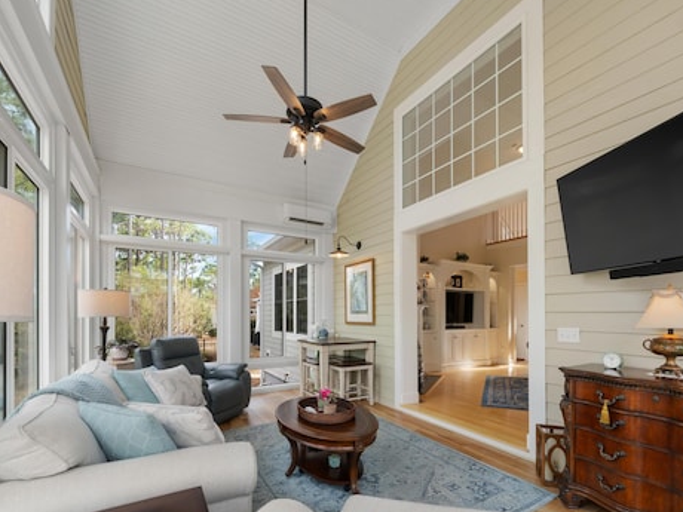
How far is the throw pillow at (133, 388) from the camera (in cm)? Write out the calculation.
Opposite edges: (112, 371), (160, 401)
Real size ≈ 39.1 cm
Size in pixels = √((160 - 112)² + (401 - 371)²) = 57 px
Focal length ≈ 340 px
Depth = focal length · real size / size in pixels = 340 · 39.1 / 57 = 233.2 cm
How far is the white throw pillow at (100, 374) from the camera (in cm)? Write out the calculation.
Opposite edges: (77, 368), (127, 401)
Real size ≈ 41.1 cm
Size in pixels = √((127 - 77)² + (401 - 368)²) = 60 px
Depth = focal length · real size / size in pixels = 340 · 41.1 / 60 = 232.9 cm
